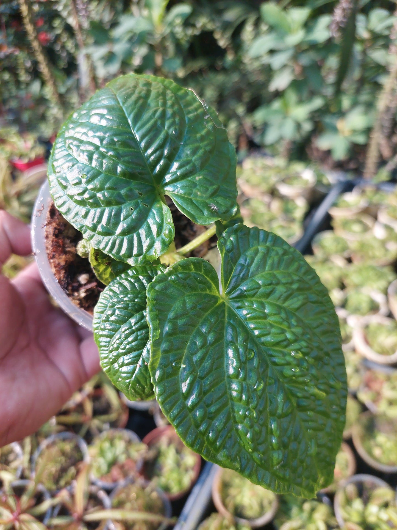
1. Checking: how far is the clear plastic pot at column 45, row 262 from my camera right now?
26.9 centimetres
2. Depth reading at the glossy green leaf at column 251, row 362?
20.9 centimetres
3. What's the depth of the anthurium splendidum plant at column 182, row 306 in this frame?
20.9 centimetres
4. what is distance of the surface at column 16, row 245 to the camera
33.9 centimetres
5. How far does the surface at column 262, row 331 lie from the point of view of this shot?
21.5 centimetres
